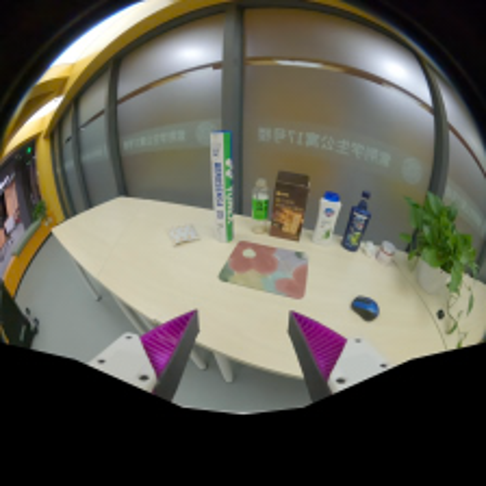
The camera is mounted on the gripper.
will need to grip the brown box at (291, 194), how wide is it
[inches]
4.2 in.
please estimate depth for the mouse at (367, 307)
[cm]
41.1 cm.
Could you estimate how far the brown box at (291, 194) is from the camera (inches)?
24.1 in.
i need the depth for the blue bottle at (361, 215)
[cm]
56.9 cm.
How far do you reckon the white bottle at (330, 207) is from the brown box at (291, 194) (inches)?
5.7 in.
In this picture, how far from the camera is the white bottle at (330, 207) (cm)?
59.8 cm.
